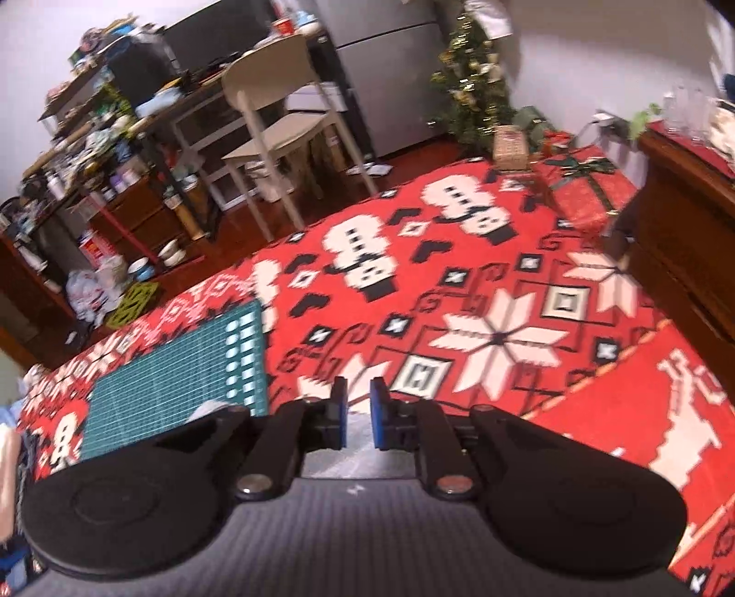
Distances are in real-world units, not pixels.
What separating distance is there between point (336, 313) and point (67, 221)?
2.568 metres

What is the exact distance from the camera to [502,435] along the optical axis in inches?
2.75

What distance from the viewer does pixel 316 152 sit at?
1552 millimetres

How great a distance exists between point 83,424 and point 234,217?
62.35 inches

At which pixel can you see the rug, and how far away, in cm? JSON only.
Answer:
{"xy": [483, 294], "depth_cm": 26.4}

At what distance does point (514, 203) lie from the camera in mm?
320

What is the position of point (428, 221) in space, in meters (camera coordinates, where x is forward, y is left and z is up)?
(0.350, -0.078, 0.086)

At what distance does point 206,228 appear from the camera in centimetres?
162.4

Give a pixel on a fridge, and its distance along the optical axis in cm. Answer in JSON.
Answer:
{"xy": [381, 69], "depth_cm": 126.4}

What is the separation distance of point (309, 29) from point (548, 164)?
113.3cm

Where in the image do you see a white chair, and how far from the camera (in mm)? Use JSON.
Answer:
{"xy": [276, 129], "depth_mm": 1162}

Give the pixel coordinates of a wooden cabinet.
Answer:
(689, 239)

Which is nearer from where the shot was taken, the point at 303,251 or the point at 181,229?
the point at 303,251

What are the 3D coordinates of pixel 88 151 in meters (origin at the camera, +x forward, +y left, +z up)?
(1.281, 1.433, 0.807)

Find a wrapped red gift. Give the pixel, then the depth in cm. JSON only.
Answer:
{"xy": [584, 184], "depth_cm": 69.0}

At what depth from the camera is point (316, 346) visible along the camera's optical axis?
11.39 inches

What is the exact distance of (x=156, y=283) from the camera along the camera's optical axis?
4.887ft

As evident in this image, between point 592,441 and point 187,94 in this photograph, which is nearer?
point 592,441

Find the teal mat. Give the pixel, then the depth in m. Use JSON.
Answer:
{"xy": [179, 368], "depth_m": 0.334}

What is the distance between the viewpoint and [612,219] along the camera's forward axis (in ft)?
1.771

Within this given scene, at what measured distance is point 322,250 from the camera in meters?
0.382

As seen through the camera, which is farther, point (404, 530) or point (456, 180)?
point (456, 180)

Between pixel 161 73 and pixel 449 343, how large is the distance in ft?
6.103
